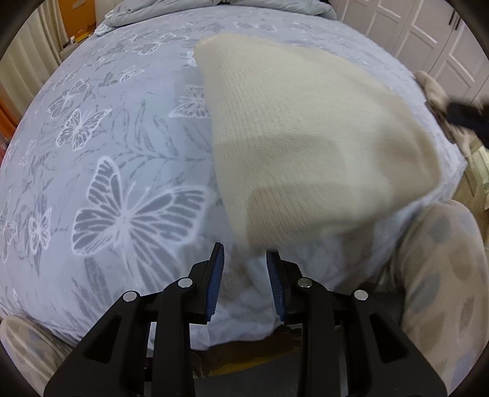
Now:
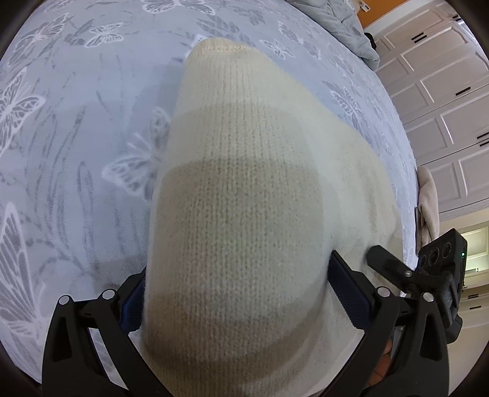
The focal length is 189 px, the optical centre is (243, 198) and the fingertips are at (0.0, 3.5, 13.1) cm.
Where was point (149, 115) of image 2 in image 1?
[184, 88]
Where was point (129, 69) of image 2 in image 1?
[159, 78]
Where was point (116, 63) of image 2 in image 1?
[149, 79]
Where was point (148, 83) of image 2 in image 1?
[175, 79]
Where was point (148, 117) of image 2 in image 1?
[184, 89]
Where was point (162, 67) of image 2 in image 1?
[179, 71]
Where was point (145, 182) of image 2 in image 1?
[195, 110]
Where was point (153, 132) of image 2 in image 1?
[190, 93]
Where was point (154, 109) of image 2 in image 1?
[186, 86]
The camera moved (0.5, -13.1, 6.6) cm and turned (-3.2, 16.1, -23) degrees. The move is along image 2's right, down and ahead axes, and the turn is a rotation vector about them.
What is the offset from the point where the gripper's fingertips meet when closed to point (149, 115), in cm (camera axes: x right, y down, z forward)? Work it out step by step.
Match in image 1: (184, 88)
Lens distortion: too large to triangulate
Depth ≈ 12.4 cm
Right of the camera ≈ -7.4 cm
Down from the camera ≈ -6.5 cm
Offset = (right, down, depth) - fingertips = (-7.4, -6.5, 12.4) - (0.0, 3.5, 13.1) = (-7.4, -10.0, -0.7) cm
Would the fingertips close on that exact spot? no
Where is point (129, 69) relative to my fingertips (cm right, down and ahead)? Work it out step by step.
Match in image 1: (159, 78)
Lens distortion: too large to triangulate
Depth ≈ 12.1 cm
Right of the camera ≈ -10.7 cm
Down from the camera ≈ -12.2 cm
Offset = (right, down, depth) - fingertips = (-10.7, -12.2, 12.1) - (0.0, 3.5, 13.1) = (-10.7, -15.7, -1.0) cm
Would the fingertips close on that exact spot? no
